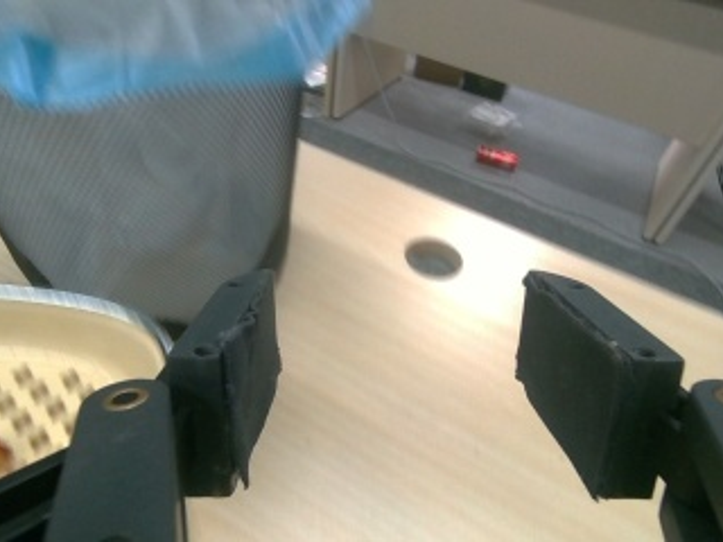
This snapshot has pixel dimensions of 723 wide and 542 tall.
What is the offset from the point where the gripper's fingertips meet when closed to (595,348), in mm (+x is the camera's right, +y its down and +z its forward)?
(28, 5, -38)

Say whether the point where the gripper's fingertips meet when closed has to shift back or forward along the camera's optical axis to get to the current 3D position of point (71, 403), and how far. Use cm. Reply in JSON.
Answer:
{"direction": "forward", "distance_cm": 7.1}

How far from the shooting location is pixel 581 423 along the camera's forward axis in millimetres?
79

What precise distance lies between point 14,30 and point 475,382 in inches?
12.00

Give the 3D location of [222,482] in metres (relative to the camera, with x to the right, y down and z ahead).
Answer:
(-0.021, 0.032, 0.075)

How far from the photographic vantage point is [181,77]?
184 mm

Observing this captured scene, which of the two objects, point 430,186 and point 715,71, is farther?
point 430,186

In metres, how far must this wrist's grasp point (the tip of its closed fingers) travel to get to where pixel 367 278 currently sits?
0.28

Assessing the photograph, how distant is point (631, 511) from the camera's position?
28.8 cm

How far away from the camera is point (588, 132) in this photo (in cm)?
199.7

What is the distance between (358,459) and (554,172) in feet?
5.50

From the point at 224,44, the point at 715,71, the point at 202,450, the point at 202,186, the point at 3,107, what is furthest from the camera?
the point at 715,71

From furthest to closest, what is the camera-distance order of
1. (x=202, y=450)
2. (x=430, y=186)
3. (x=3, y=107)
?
(x=430, y=186) → (x=3, y=107) → (x=202, y=450)

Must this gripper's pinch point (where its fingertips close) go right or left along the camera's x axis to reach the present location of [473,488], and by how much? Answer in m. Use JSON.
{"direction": "right", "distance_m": 0.058}

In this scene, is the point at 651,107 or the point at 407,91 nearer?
the point at 651,107

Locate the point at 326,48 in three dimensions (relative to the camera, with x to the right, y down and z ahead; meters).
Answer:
(-0.015, -0.096, 0.211)

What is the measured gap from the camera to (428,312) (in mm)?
376

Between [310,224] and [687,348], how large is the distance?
0.32 m

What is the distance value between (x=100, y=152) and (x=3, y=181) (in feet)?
0.20

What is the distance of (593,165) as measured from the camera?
1.81 m

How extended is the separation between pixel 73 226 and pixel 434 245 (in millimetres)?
280

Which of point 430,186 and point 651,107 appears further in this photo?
point 430,186

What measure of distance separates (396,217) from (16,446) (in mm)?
339

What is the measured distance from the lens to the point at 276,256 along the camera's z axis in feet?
1.20

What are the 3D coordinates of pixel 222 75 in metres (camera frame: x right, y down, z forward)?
(-0.053, -0.075, 0.186)

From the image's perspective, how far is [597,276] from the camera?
1.407ft

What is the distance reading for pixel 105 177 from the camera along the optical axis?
9.09 inches
